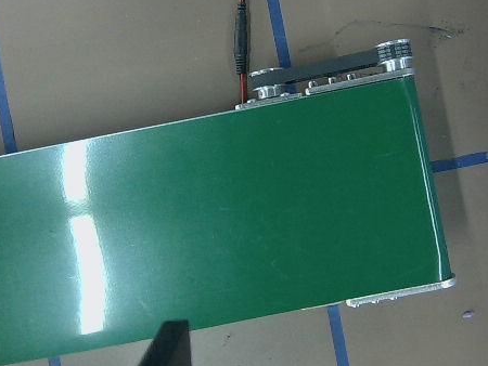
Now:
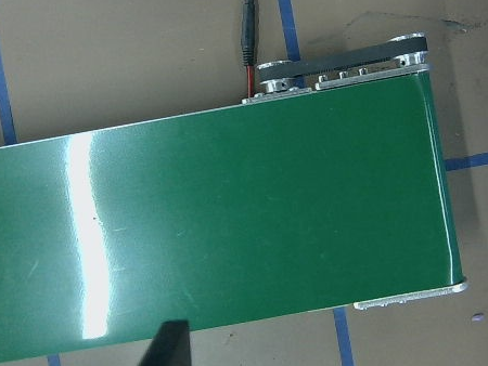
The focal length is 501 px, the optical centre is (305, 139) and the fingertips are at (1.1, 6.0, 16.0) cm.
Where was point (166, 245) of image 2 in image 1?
[161, 248]
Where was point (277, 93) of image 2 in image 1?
[268, 99]
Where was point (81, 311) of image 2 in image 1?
[78, 314]
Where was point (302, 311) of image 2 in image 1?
[295, 308]
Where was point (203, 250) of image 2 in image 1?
[198, 253]
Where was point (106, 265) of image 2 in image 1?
[103, 269]
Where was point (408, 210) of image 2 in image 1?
[397, 210]
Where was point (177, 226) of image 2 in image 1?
[171, 230]
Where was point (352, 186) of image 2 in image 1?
[343, 188]
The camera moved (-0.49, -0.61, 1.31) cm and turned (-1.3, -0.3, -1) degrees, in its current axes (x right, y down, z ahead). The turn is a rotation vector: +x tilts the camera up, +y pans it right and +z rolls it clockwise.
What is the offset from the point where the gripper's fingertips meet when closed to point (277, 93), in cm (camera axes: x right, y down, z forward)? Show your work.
In image 1: (268, 99)
Lens distortion: small
With the camera's turn undone = (268, 99) rotated by (1.3, 0.3, 1) degrees = (271, 87)
Disparity in x = 271 - 277 = -6 px, too small to triangulate
Depth ≈ 34.9 cm
Right of the camera = (x - centre x) * depth / focal length = (277 - 305) * 34.9 / 501 = -2.0 cm
Down from the camera = (y - centre y) * depth / focal length = (93 - 139) * 34.9 / 501 = -3.2 cm
From the fingertips = (right, down, depth) - fingertips = (-2.0, -3.2, 34.9) - (1.1, 6.0, 16.0) = (-3.1, -9.2, 18.9) cm
Between the fingers? no
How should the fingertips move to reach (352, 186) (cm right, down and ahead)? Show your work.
In image 1: (343, 188)
Lens distortion: small
With the camera's turn undone = (343, 188) rotated by (1.3, 0.3, 1) degrees = (345, 177)
Disparity in y = 177 - 186 = -9 px, too small to triangulate
Depth ≈ 35.1 cm
Right of the camera = (x - centre x) * depth / focal length = (352 - 305) * 35.1 / 501 = 3.3 cm
Down from the camera = (y - centre y) * depth / focal length = (186 - 139) * 35.1 / 501 = 3.3 cm
From the fingertips = (right, down, depth) - fingertips = (3.3, 3.3, 35.1) - (1.1, 6.0, 16.0) = (2.2, -2.7, 19.1) cm
Between the fingers? no
